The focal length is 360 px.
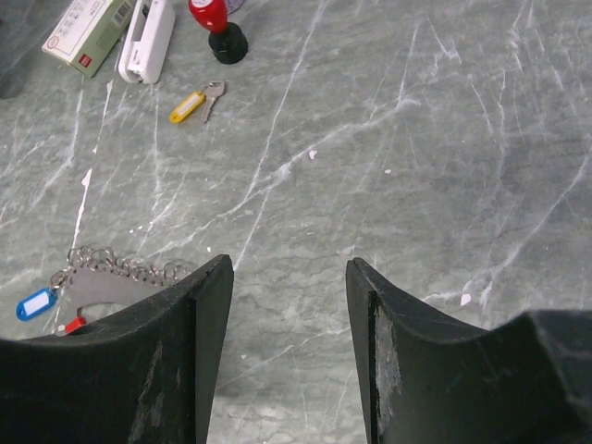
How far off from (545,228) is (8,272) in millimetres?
549

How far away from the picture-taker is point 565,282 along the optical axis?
0.973 feet

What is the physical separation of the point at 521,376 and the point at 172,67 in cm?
47.3

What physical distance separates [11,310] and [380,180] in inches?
16.37

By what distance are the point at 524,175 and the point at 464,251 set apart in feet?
0.29

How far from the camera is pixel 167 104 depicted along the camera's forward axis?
1.372 feet

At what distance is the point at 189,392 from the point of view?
0.10 m

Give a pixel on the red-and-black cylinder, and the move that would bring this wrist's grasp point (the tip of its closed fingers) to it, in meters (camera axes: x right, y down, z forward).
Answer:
(217, 28), offset (-0.084, -0.213, 0.221)

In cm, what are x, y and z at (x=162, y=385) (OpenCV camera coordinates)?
(-3.1, 3.7, 8.0)

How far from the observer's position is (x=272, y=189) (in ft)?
1.20

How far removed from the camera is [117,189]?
1.321 ft

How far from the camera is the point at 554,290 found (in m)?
0.30

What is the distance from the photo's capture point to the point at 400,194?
0.34 m

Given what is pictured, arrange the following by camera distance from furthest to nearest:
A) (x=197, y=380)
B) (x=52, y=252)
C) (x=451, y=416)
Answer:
(x=52, y=252)
(x=197, y=380)
(x=451, y=416)

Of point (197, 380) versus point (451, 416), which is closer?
point (451, 416)

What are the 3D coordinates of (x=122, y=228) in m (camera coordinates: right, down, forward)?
(-0.194, 0.010, 0.389)

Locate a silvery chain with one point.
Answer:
[119,262]

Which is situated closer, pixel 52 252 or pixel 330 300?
pixel 330 300

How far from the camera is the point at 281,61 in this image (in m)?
0.40
